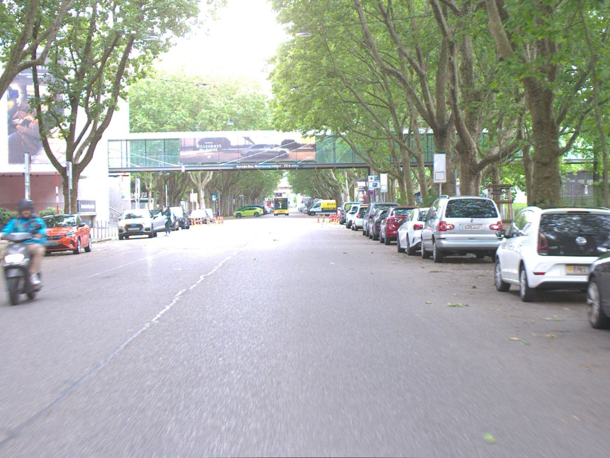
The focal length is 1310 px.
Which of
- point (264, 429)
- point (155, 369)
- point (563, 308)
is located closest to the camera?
point (264, 429)

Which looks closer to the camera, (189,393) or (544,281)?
(189,393)

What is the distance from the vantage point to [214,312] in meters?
17.8

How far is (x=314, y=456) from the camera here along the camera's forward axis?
774 cm

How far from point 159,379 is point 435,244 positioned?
83.7ft

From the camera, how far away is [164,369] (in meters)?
11.7

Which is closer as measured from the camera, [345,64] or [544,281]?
[544,281]

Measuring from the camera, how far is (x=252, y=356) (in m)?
12.7

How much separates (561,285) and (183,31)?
43844mm

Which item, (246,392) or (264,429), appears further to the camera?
(246,392)

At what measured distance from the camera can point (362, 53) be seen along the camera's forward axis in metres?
75.8

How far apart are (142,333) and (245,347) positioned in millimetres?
1932

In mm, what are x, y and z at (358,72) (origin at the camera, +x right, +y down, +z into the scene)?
(3066, -8929, 75125)

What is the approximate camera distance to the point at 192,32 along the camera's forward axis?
212ft

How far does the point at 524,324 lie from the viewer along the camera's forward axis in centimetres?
1605

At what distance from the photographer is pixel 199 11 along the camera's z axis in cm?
6381

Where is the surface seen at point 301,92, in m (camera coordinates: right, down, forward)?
(-0.19, -7.98, 77.07)

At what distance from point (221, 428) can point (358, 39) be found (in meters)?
64.9

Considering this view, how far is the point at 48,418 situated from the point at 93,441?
1164 millimetres

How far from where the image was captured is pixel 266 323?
16.0m

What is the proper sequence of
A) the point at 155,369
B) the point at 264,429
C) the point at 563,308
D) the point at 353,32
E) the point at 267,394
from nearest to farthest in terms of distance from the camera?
the point at 264,429 < the point at 267,394 < the point at 155,369 < the point at 563,308 < the point at 353,32

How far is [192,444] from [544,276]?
11977 millimetres

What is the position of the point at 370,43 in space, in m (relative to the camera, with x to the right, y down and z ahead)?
(3.50, -9.84, 69.90)
